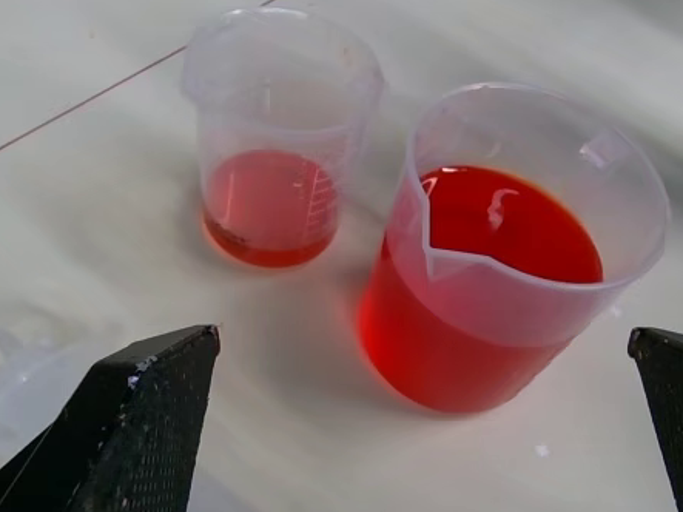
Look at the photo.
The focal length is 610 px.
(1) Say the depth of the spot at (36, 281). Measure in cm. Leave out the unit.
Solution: 27.1
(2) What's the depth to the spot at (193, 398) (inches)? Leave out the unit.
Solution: 3.5
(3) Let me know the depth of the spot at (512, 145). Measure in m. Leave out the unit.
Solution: 0.245
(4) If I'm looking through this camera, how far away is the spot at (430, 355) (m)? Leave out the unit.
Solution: 0.231
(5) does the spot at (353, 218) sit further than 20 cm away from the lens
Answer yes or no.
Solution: Yes.
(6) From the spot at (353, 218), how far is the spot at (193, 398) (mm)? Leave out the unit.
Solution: 232
